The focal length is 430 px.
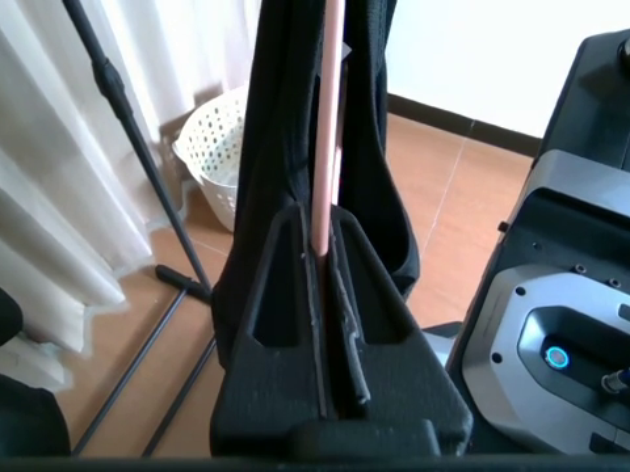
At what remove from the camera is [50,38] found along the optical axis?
0.73m

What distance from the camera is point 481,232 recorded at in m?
1.39

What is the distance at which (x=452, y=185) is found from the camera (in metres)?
1.49

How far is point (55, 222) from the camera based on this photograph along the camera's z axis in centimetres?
90.8

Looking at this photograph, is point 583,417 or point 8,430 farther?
point 8,430

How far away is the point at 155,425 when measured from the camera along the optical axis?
1.06 meters

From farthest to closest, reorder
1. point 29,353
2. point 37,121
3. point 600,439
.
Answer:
point 29,353 > point 37,121 > point 600,439

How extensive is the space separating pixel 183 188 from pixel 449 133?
98.1 centimetres

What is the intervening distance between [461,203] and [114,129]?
3.528ft

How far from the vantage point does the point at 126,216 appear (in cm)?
112.0

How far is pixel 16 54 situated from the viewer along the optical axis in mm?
650

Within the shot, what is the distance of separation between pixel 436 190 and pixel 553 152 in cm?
108.4

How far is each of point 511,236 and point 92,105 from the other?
891 mm

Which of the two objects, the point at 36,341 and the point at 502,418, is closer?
the point at 502,418

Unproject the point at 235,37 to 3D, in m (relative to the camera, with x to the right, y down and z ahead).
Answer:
(-0.258, -0.642, 1.355)

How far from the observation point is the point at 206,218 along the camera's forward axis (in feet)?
4.66

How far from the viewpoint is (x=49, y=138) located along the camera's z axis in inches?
30.74

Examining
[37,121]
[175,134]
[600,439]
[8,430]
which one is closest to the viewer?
[600,439]

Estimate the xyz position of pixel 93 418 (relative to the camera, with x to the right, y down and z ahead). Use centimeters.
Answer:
(-57.6, 47.8, 106.2)

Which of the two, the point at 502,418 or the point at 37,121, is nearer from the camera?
the point at 502,418

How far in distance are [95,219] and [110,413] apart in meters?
0.51

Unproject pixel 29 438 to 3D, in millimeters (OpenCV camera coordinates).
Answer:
(-288, 205, 405)

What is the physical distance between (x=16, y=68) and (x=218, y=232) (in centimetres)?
79.4
